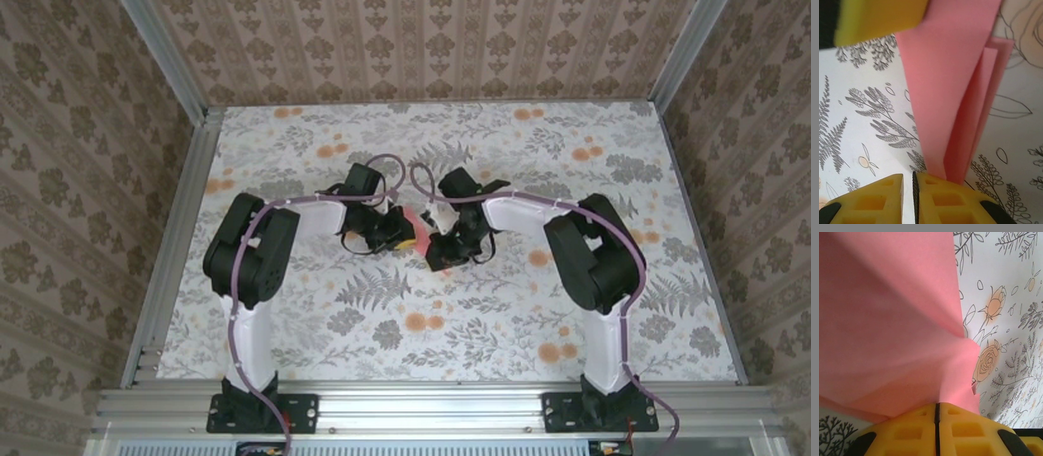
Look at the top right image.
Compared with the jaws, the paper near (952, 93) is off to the right.
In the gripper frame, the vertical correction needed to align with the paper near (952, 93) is 4.7 centimetres up.
